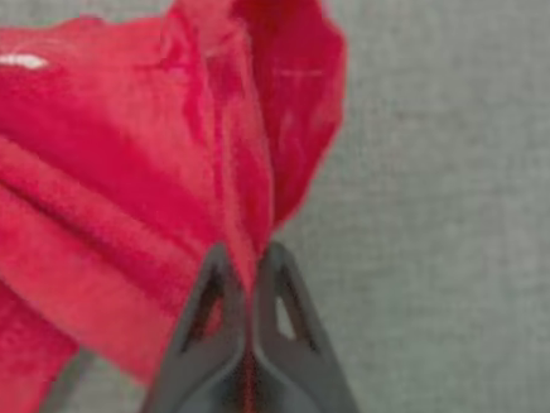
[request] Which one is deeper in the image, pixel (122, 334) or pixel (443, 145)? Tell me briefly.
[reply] Between pixel (443, 145) and pixel (122, 334), the one lying at greater depth is pixel (443, 145).
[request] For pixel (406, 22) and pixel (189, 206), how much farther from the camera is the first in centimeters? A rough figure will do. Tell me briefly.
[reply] The additional distance from the camera to pixel (406, 22), beyond pixel (189, 206), is 2 cm.
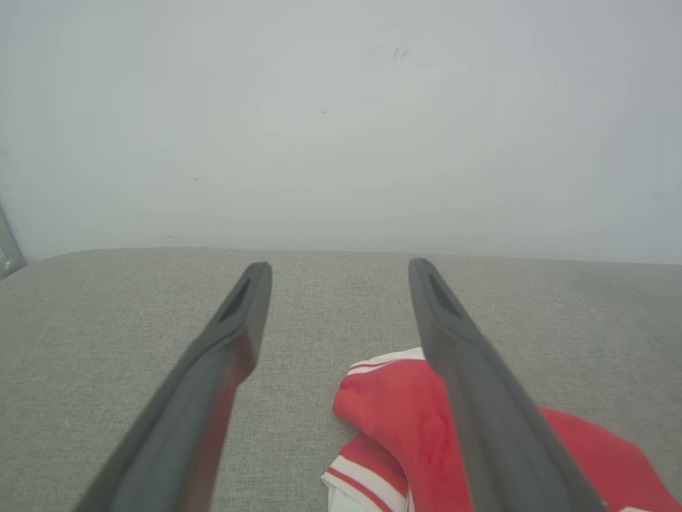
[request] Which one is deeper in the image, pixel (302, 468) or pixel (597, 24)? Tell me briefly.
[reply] Between pixel (597, 24) and pixel (302, 468), the one lying at greater depth is pixel (597, 24).
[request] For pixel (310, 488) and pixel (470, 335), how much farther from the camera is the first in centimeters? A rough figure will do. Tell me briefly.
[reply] The additional distance from the camera to pixel (310, 488), beyond pixel (470, 335), is 14 cm.
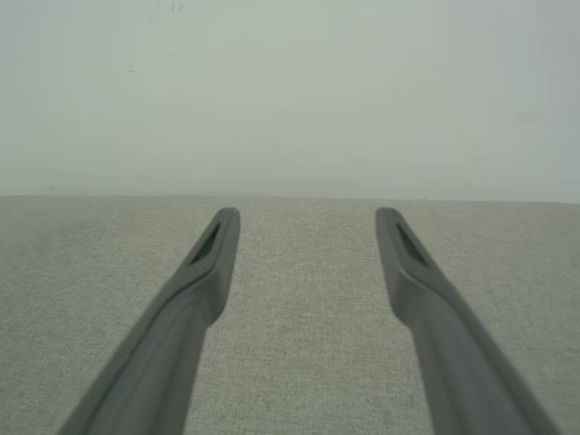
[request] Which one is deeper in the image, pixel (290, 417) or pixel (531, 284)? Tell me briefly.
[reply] Between pixel (531, 284) and pixel (290, 417), the one lying at greater depth is pixel (531, 284).
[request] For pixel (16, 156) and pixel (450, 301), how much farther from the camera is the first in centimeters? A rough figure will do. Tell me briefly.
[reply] The additional distance from the camera to pixel (16, 156), beyond pixel (450, 301), is 66 cm.
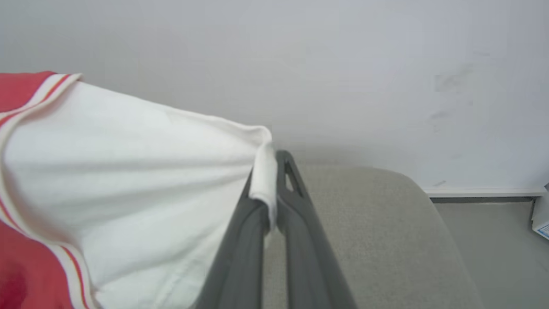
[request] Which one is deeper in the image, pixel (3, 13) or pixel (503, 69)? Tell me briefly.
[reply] Between pixel (503, 69) and pixel (3, 13), the one lying at greater depth is pixel (503, 69).
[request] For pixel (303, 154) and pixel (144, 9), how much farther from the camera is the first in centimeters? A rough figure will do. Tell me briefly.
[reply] The additional distance from the camera to pixel (303, 154), beyond pixel (144, 9), is 25 cm.
